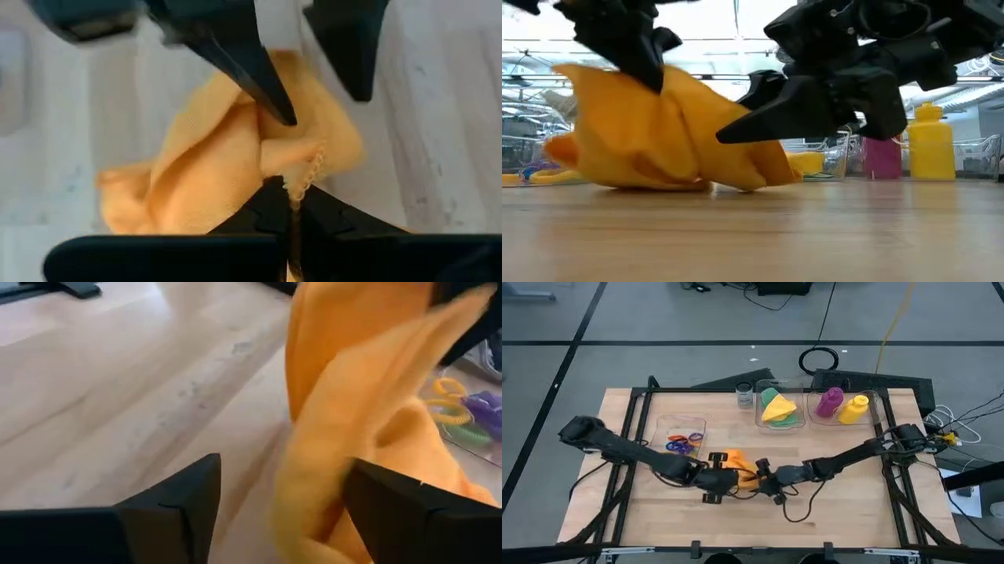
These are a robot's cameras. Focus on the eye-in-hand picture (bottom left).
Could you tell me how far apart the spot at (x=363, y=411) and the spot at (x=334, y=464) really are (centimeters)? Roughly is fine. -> 2 centimeters
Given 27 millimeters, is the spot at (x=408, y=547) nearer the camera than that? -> No
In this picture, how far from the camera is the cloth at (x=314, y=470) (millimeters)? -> 93 millimeters
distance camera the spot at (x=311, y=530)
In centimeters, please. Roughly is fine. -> 10 centimeters
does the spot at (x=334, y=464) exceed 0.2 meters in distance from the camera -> No
